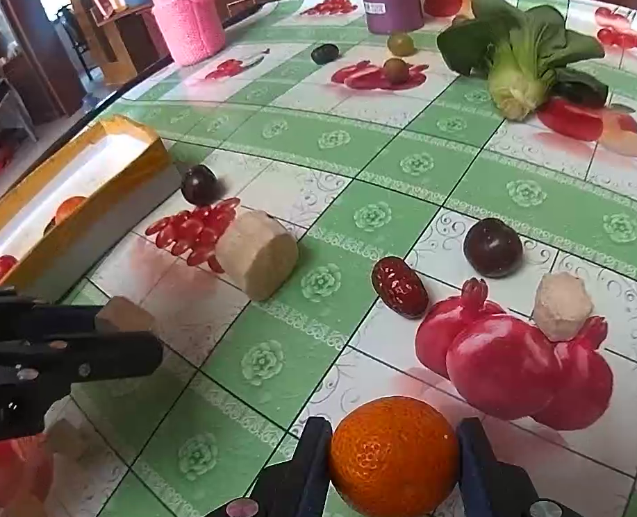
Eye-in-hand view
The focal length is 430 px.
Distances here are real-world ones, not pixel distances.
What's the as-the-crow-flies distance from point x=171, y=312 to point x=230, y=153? 144 mm
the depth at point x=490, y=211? 215 mm
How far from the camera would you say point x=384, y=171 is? 256 mm
